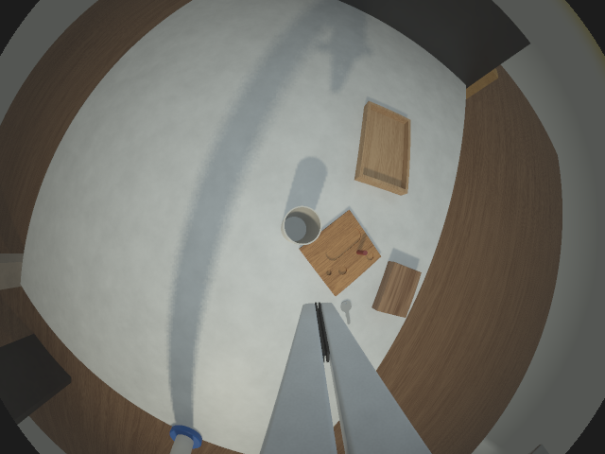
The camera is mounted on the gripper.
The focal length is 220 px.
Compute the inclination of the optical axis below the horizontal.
80 deg
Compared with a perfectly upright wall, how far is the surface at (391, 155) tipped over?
90 deg
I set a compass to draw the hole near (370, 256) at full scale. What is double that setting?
1.7 cm
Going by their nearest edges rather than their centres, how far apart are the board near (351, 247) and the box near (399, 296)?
2.5 cm
